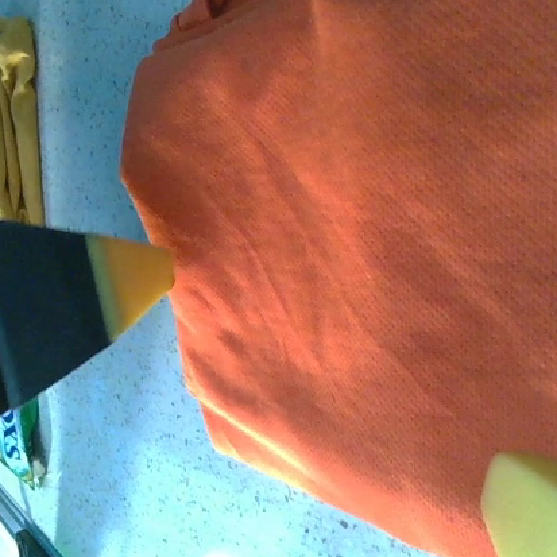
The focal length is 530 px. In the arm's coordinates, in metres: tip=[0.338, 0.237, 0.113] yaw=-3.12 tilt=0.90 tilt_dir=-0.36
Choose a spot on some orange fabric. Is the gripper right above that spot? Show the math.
Orange fabric: pixel (383, 158)
Going straight down, the gripper lands at: (449, 377)
Error right in the picture ≈ -0.018 m
Error up in the picture ≈ 0.059 m
Picture right, in the arm's axes = (cos(yaw), sin(yaw)) = (cos(-3.12), sin(-3.12)) = (-1.000, -0.022)
Picture up, in the arm's axes = (-sin(yaw), cos(yaw)) = (0.022, -1.000)
Move = error right · picture right + error up · picture up = -0.018 · (-1.000, -0.022) + 0.059 · (0.022, -1.000) = (0.019, -0.059) m
Target = tip + move = (0.338, 0.237) + (0.019, -0.059) = (0.357, 0.178) m
Length of the move = √(0.019² + (-0.059)²) = 0.062 m
Lined up (within 0.02 m)? 0.062 ≥ 0.02, so no
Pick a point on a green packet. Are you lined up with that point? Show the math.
Green packet: pixel (8, 436)
Going straight down, the gripper lands at: (449, 377)
Error right in the picture ≈ -0.407 m
Error up in the picture ≈ -0.164 m
Picture right, in the arm's axes = (cos(yaw), sin(yaw)) = (cos(-3.12), sin(-3.12)) = (-1.000, -0.022)
Picture up, in the arm's axes = (-sin(yaw), cos(yaw)) = (0.022, -1.000)
Move = error right · picture right + error up · picture up = -0.407 · (-1.000, -0.022) + (-0.164) · (0.022, -1.000) = (0.403, 0.173) m
Target = tip + move = (0.338, 0.237) + (0.403, 0.173) = (0.741, 0.410) m
Length of the move = √(0.403² + 0.173²) = 0.439 m
Lined up (within 0.02 m)? 0.439 ≥ 0.02, so no
